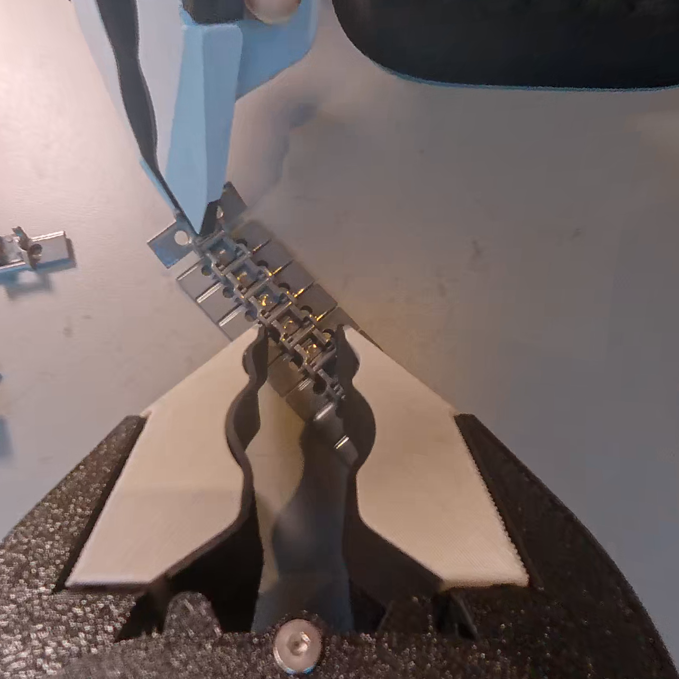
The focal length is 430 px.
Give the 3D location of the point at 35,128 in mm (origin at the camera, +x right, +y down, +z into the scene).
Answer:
(-121, -82, 168)

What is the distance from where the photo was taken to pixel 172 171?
131mm

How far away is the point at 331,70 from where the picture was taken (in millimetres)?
193

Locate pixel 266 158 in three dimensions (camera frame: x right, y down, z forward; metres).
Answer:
(-0.031, -0.072, 0.178)

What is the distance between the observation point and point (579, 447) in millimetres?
161

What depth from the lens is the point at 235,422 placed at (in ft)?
0.304

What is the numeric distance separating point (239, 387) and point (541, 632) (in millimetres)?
74

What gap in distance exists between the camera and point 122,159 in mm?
170

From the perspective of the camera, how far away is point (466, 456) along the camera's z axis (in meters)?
0.085

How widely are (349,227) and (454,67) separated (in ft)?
0.272

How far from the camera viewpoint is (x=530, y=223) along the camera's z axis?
18.5 cm

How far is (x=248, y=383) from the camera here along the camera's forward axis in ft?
0.339

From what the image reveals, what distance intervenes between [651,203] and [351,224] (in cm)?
12.7

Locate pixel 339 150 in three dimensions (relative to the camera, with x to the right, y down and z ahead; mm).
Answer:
(-1, -76, 183)

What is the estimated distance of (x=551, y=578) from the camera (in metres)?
0.063
